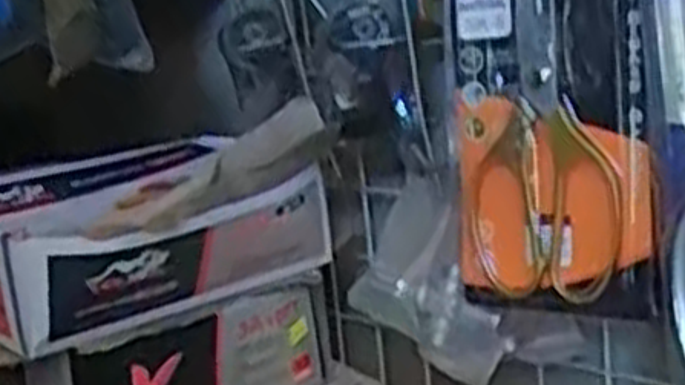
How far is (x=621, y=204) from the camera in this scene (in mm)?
608

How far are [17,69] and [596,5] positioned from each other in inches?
15.97

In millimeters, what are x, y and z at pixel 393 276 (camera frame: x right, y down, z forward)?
(31, 51, 706)

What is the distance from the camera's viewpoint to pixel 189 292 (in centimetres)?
69.3

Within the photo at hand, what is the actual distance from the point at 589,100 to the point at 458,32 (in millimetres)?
85

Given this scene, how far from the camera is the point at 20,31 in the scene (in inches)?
27.78

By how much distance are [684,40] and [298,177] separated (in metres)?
0.27

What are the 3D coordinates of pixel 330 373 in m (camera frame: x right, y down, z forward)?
(-0.009, 0.124, 0.796)

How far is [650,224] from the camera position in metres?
0.60

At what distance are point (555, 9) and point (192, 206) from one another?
9.05 inches

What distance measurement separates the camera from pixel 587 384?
74.1cm

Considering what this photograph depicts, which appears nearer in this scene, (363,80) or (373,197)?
(363,80)

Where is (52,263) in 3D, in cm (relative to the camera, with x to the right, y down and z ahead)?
(-15.7, 3.8, 62.2)

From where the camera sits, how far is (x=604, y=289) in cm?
61.5

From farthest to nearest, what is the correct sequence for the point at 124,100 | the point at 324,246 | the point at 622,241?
the point at 124,100
the point at 324,246
the point at 622,241

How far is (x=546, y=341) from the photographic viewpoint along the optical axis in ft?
2.23

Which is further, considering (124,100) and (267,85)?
(124,100)

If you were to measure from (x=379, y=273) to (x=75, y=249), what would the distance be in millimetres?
191

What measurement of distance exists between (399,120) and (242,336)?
0.17m

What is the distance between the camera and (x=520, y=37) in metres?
0.63

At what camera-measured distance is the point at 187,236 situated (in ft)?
2.21

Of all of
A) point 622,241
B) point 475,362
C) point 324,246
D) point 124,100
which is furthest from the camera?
point 124,100
